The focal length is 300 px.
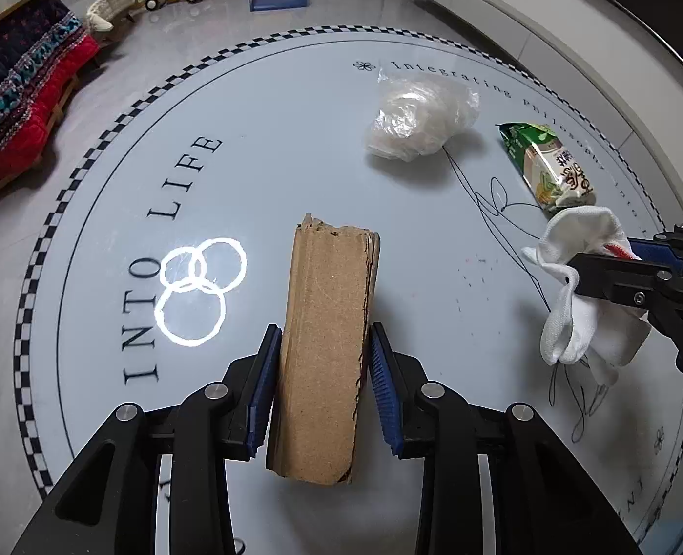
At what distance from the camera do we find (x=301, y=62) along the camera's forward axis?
260 mm

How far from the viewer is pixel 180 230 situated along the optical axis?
0.555 feet

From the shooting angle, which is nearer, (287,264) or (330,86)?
(287,264)

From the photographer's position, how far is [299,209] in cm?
18.4

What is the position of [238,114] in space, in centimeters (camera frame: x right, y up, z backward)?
(-8.6, 13.6, -21.6)

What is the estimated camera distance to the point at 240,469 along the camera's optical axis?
0.404ft

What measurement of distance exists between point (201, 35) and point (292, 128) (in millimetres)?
1600

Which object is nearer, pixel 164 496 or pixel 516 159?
pixel 164 496

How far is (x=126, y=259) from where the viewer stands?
157 millimetres

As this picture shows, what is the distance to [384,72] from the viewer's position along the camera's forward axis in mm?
267

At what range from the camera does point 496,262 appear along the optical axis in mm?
188

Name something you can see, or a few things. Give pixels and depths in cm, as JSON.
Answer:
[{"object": "round white table", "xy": [277, 128], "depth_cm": 21.3}]

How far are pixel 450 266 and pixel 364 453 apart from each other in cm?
12.1

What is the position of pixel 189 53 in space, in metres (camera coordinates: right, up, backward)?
(-0.699, 1.048, -0.983)

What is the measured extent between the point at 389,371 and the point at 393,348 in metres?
0.070

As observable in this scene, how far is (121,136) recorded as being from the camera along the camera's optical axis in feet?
0.646

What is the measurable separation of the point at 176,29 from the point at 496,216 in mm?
2017

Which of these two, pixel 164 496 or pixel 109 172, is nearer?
pixel 164 496
